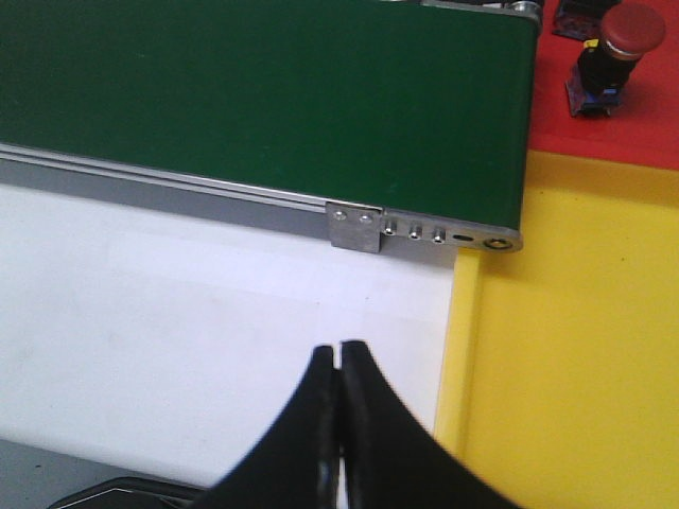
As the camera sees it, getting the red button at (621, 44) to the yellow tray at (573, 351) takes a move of 0.9 in to the left, 7.3 in down and 0.4 in forward.
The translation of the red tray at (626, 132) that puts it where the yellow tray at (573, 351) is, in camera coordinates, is 2.4 in to the left, 5.8 in down and 2.0 in back.
